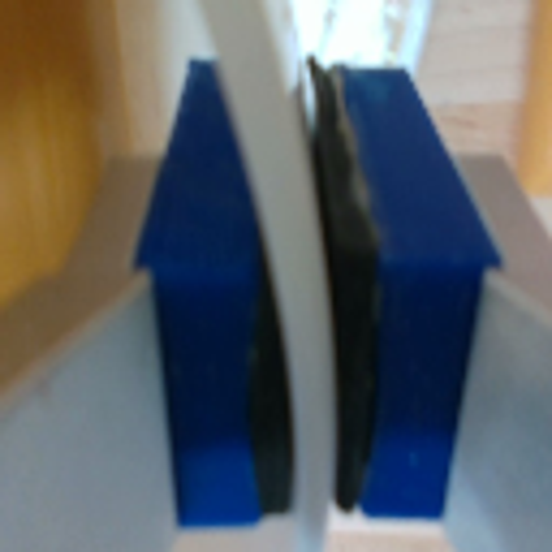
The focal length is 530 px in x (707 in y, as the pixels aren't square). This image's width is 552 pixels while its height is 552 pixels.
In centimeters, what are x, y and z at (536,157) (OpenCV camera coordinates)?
(12.5, -4.2, 25.8)

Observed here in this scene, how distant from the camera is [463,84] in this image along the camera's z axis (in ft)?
0.82

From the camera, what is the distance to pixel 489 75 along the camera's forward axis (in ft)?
0.81

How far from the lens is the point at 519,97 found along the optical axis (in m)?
0.25

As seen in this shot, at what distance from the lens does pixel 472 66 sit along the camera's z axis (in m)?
0.25

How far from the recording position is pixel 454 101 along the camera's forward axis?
25.3 cm

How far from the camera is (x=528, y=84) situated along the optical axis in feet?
0.81

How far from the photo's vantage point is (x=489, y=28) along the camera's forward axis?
240 millimetres

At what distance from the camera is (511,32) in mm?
240

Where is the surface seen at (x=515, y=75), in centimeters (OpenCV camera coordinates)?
(10.9, -6.8, 24.6)

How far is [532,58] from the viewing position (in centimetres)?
24.4

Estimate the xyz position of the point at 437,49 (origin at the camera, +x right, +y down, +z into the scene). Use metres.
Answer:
(0.074, -0.077, 0.246)

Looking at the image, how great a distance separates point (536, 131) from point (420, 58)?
0.06 meters
